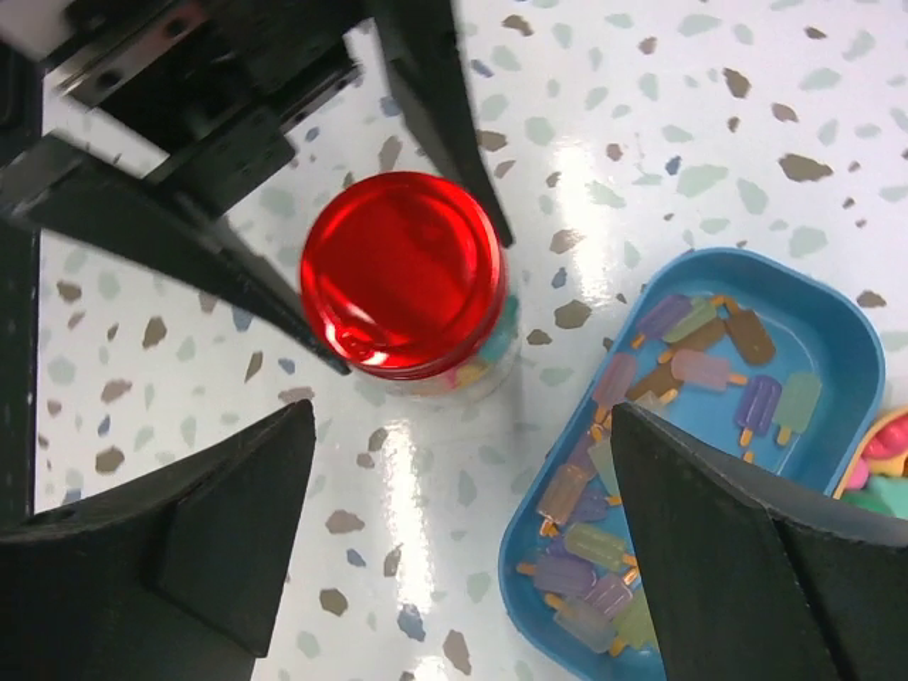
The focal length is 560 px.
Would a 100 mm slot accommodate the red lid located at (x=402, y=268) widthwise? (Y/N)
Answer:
Y
